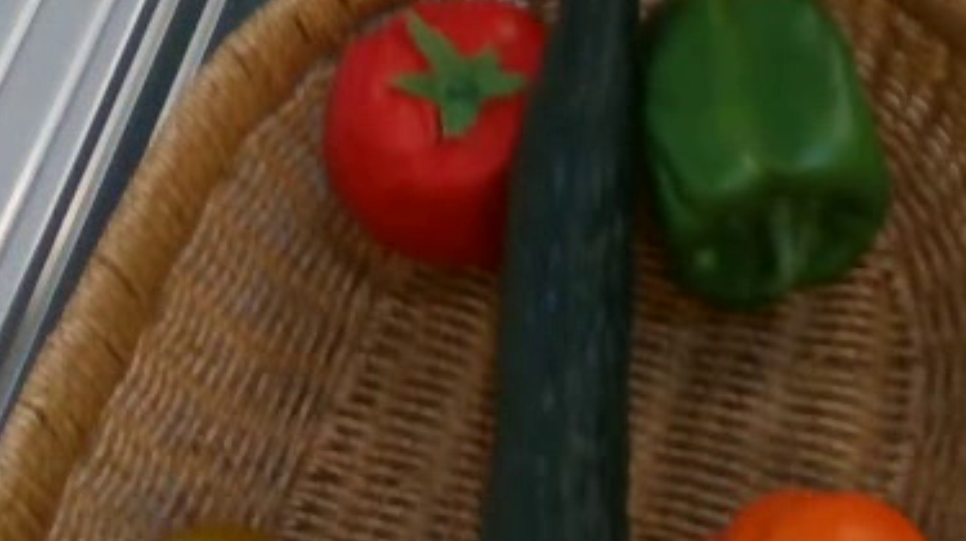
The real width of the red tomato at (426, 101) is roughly five centimetres.
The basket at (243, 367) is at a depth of forty-six centimetres.
